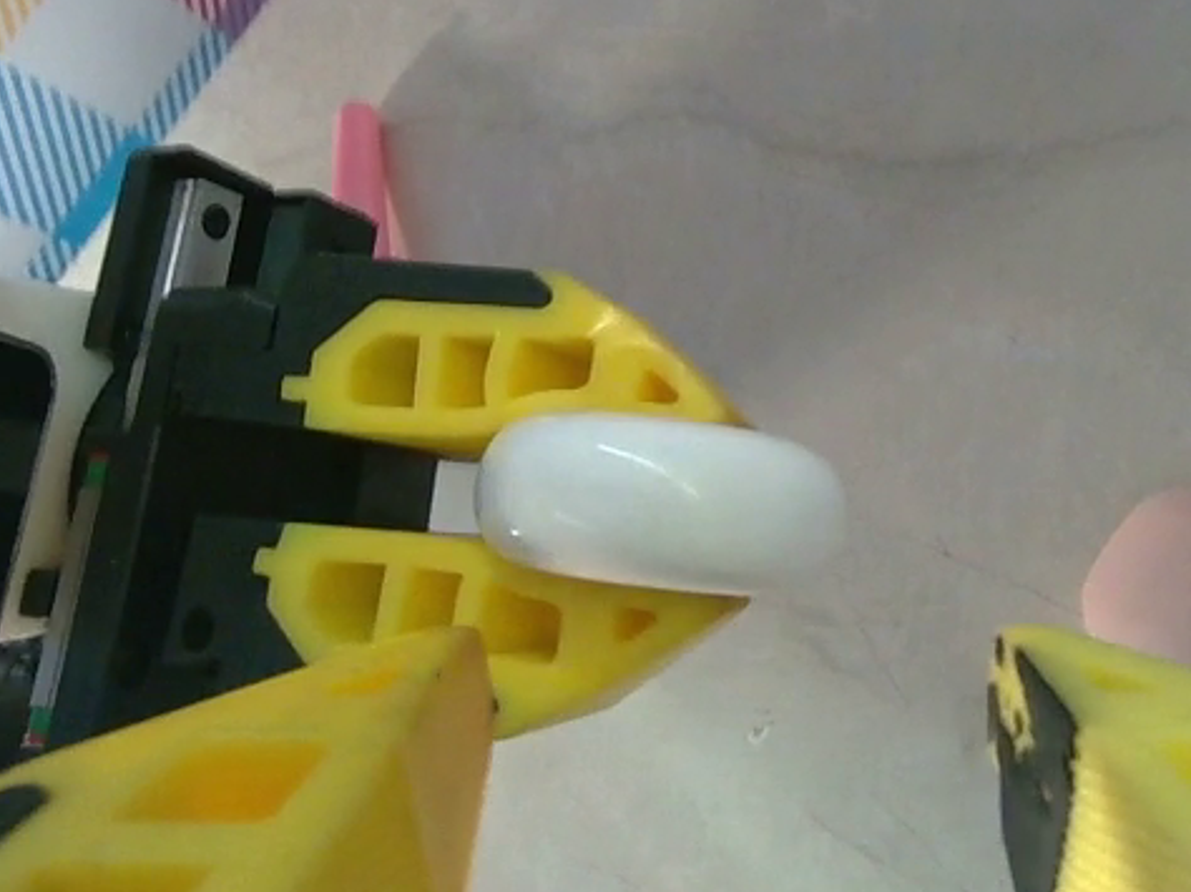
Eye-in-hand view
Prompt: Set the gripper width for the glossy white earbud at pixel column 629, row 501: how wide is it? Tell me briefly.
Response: About 2.1 centimetres, judging by the image.

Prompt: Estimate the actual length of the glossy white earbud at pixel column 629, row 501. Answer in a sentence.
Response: It's 4.8 centimetres long.

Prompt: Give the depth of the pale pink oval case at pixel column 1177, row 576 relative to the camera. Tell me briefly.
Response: 30.8 centimetres or so.

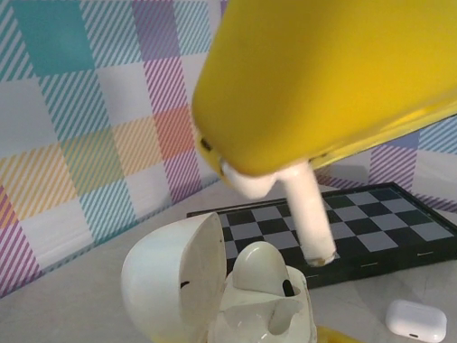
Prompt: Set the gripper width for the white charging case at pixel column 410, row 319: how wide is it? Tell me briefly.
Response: About 3.8 centimetres, judging by the image.

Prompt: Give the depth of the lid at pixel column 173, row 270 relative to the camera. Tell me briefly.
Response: 5.7 centimetres or so.

